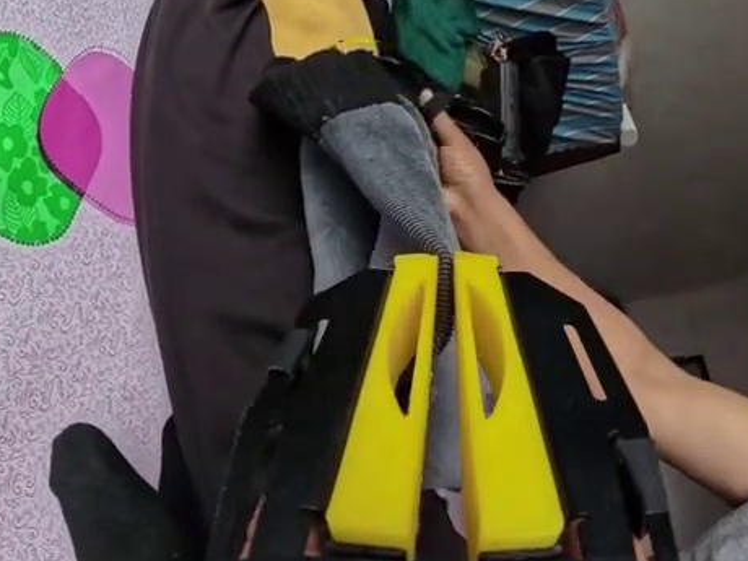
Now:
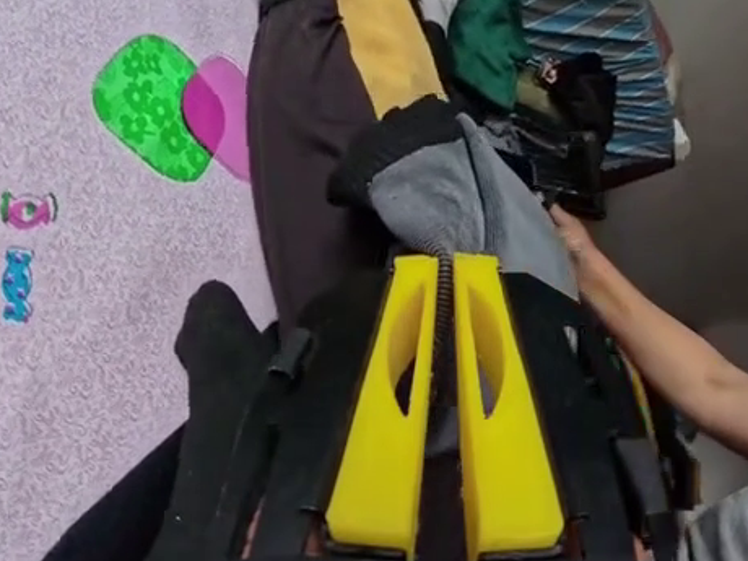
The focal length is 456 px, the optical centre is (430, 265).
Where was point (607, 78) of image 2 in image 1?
[560, 60]
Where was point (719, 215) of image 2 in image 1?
[655, 197]
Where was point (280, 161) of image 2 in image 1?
[170, 205]
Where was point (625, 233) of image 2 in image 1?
[558, 212]
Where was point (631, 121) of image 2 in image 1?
[580, 105]
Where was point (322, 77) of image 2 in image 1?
[230, 79]
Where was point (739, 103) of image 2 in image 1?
[686, 89]
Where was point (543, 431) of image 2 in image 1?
on the gripper
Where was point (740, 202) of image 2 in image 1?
[677, 186]
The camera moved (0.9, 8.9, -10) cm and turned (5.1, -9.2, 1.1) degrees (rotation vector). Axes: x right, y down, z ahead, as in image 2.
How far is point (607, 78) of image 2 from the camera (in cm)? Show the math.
Same point in image 1: (560, 60)
Lens distortion: too large to triangulate
Depth ≈ 131.5 cm
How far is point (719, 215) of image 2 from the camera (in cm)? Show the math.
Same point in image 1: (655, 197)
Lens distortion: too large to triangulate
Depth ≈ 273.9 cm
